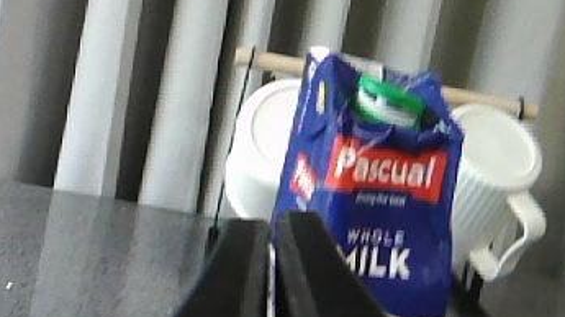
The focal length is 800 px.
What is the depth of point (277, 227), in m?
0.111
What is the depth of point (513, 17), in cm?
76.7
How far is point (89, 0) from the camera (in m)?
0.766
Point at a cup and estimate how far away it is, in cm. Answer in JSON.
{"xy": [501, 160], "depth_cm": 57.2}
